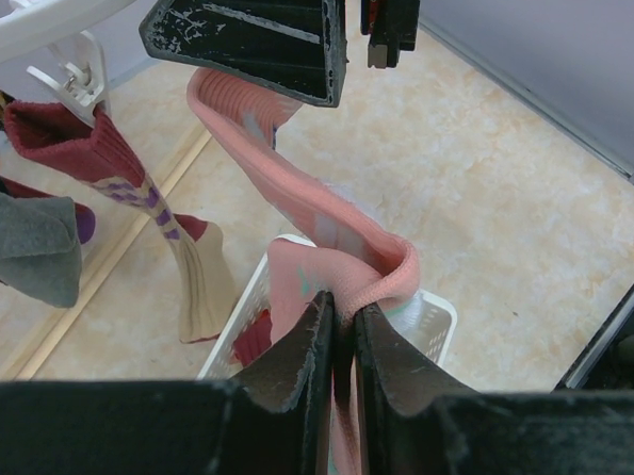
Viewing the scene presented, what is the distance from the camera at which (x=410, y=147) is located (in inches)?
25.68

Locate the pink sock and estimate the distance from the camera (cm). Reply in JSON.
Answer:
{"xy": [311, 201], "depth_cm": 16.7}

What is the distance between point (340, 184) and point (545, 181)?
0.952 ft

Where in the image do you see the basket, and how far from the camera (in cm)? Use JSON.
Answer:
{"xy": [428, 309], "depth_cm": 47.9}

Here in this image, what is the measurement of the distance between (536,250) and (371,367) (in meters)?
0.570

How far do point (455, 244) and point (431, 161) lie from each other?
130 millimetres

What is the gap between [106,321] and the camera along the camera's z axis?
53.9cm

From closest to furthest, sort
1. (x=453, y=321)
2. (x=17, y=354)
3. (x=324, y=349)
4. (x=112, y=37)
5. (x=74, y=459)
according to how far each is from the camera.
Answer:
(x=74, y=459)
(x=324, y=349)
(x=453, y=321)
(x=17, y=354)
(x=112, y=37)

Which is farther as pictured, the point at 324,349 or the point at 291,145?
the point at 291,145

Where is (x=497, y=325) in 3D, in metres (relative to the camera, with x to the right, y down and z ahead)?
(0.218, 0.106, 0.542)

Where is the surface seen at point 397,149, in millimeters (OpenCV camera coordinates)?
(116, -124, 649)

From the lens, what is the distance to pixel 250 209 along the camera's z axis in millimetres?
604

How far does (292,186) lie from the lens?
0.173m

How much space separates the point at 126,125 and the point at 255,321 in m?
0.356

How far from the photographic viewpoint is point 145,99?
679 mm

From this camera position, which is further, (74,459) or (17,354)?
(17,354)

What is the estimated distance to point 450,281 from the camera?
0.565m

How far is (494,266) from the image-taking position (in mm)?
575

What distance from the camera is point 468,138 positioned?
66.1cm
